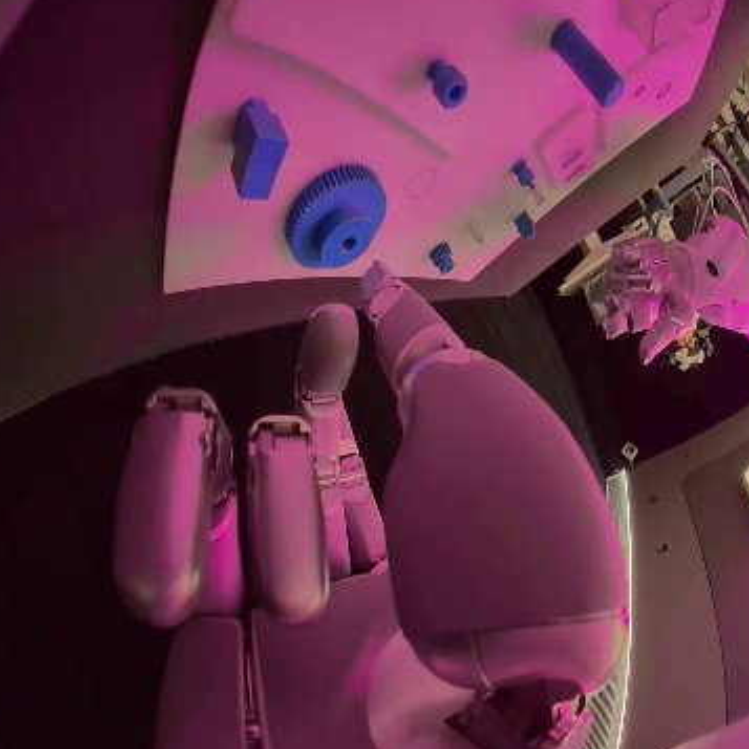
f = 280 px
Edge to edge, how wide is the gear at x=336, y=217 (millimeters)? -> 58 mm
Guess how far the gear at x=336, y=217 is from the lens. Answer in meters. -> 0.13 m
